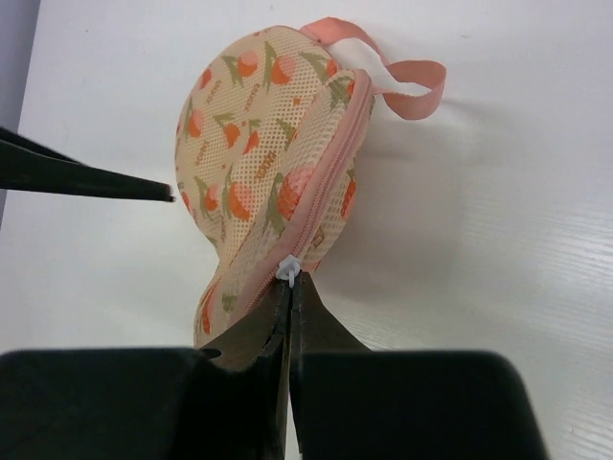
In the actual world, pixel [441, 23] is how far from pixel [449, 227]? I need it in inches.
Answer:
About 5.8 inches.
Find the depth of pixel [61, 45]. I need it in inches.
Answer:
About 21.4 inches.
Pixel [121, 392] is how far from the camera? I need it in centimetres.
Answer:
About 3.2 centimetres.
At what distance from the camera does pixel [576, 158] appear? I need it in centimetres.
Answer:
About 22.2 centimetres.
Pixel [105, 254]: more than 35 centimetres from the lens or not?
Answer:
Yes.
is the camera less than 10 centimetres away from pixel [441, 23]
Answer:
No.
